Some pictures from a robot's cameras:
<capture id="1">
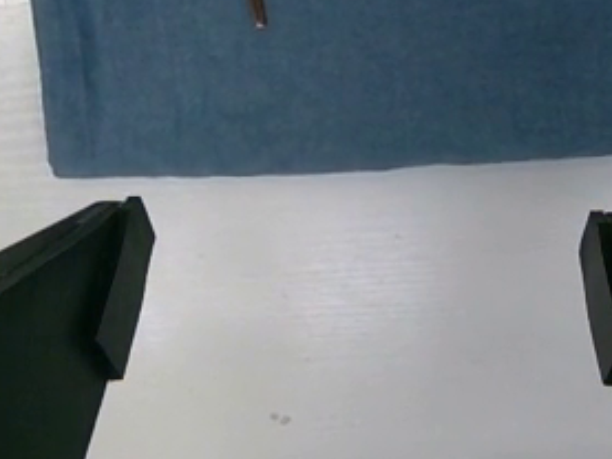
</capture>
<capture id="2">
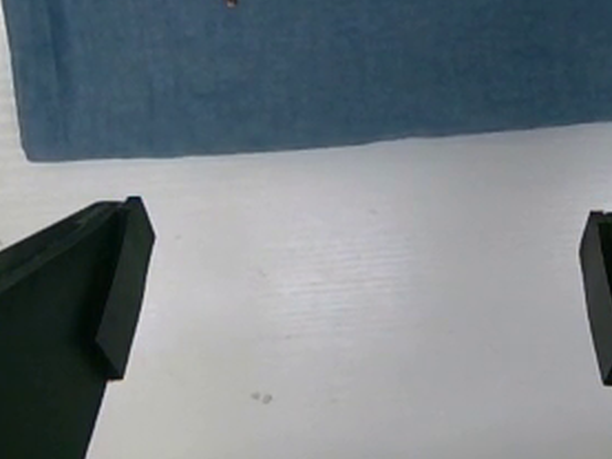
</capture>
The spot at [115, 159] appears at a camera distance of 36.8 centimetres.
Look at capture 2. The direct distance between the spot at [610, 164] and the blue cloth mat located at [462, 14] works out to 9.3 centimetres.
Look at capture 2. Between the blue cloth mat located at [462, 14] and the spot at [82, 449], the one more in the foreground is the spot at [82, 449].
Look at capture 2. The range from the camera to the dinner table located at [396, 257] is 38.0 centimetres.
